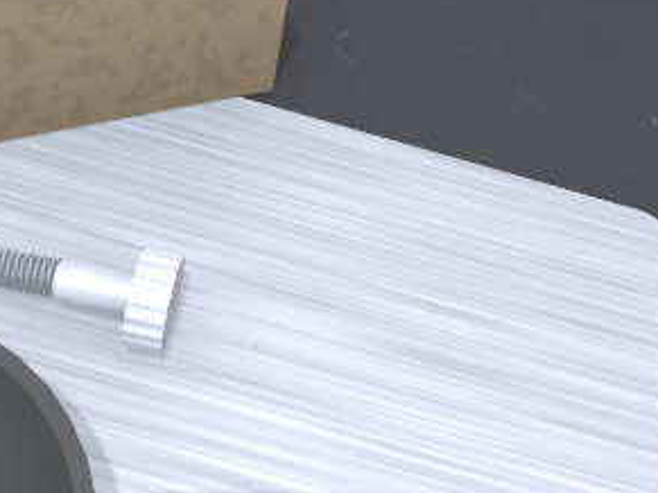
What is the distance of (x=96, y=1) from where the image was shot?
191 mm

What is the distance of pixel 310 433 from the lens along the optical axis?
0.634ft

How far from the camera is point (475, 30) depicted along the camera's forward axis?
259 millimetres

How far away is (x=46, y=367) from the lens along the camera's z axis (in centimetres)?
19.2

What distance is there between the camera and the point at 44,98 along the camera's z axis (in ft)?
0.69

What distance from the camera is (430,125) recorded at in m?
0.24

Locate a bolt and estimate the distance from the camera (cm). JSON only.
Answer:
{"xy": [82, 283], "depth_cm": 18.8}

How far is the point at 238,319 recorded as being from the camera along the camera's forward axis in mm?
203
